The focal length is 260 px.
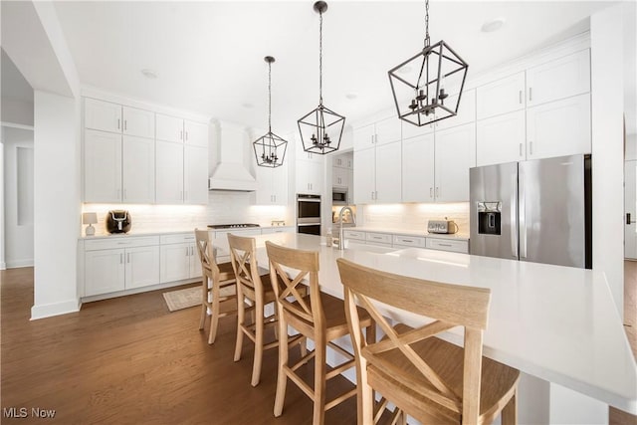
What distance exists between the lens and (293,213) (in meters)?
5.57

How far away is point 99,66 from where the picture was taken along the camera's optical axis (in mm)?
2945

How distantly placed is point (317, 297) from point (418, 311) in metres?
0.57

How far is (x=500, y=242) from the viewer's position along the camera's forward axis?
108 inches

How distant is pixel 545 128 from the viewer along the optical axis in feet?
8.84

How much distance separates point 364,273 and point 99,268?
404 cm

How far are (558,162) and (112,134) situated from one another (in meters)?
5.37

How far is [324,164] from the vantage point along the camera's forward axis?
19.4ft

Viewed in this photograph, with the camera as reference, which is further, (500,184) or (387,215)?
(387,215)

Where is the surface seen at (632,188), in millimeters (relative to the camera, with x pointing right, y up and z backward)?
(7426, 565, -6051)

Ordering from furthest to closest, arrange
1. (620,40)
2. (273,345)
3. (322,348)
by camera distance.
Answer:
(620,40)
(273,345)
(322,348)

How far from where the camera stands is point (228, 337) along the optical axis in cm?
240

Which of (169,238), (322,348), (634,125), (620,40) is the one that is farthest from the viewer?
(634,125)

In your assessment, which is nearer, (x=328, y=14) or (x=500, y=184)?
(x=328, y=14)

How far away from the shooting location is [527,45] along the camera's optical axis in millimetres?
2617

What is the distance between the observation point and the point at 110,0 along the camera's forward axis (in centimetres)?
202

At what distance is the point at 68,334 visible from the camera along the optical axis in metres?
2.48

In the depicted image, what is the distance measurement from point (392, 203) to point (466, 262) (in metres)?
2.70

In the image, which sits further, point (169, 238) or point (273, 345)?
point (169, 238)

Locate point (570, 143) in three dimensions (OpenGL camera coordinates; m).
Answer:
(2.50, 0.68, -2.53)

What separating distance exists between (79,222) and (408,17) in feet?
14.6

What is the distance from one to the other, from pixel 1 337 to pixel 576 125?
5.86m

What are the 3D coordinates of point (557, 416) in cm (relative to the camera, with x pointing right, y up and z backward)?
(66, -56, -70)
